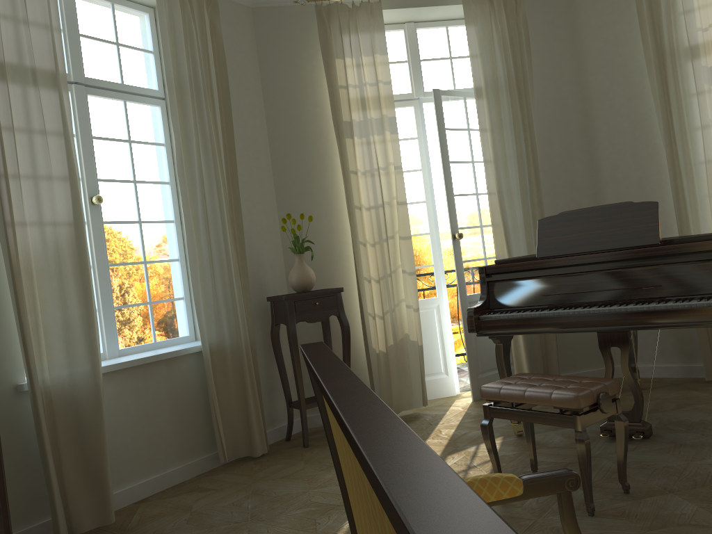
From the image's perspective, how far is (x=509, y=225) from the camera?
5100 millimetres

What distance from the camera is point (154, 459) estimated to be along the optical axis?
154 inches

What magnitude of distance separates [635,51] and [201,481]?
4.79 metres

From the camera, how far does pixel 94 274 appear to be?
4.05m

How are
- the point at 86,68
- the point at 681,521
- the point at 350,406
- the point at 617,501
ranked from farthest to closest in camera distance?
the point at 86,68 → the point at 617,501 → the point at 681,521 → the point at 350,406

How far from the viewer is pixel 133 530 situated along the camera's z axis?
10.9ft

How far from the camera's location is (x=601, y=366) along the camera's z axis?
17.9ft

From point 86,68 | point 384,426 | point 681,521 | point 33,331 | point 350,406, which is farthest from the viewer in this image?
point 86,68

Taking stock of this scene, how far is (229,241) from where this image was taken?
4.40 meters

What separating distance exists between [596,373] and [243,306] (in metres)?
3.16

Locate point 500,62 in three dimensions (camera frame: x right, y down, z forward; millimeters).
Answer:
(1227, -1727, 5219)

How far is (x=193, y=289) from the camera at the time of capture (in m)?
4.09

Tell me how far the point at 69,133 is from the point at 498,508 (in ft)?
9.90

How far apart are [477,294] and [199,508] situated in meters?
2.93

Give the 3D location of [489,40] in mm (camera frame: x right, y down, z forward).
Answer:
(1125, -1902, 5182)

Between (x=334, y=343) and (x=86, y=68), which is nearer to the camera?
(x=86, y=68)

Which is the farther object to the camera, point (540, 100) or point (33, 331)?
point (540, 100)

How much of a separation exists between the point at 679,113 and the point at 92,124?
441cm

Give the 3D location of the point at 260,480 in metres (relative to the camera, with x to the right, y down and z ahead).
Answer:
(-0.60, 1.34, 3.89)

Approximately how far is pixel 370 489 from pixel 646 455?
3261 millimetres

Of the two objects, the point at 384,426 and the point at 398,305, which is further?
the point at 398,305

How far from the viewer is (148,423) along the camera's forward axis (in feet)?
12.9

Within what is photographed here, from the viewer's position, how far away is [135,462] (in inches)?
150
